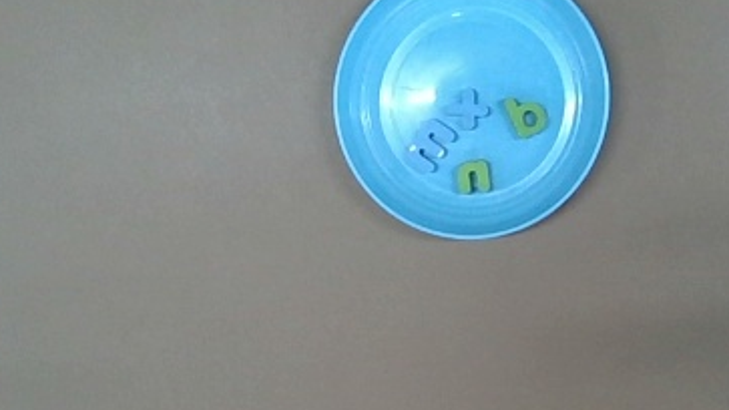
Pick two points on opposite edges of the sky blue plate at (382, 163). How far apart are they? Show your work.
True span: about 19.9 cm
Opposite edges: (374, 1), (569, 195)
Span in the image = sqrt((569 - 374)^2 + (195 - 1)^2) = 275 px
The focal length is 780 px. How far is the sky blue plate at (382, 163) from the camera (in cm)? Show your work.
Distance from the camera = focal length * true span / span in the image = 780 * 19.9 / 275 = 56.4 cm
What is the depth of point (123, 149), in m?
0.617
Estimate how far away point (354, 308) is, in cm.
62.1
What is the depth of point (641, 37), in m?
0.568
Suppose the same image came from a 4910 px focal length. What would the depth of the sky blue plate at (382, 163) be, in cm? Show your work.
Distance from the camera = focal length * true span / span in the image = 4910 * 19.9 / 275 = 355.3 cm
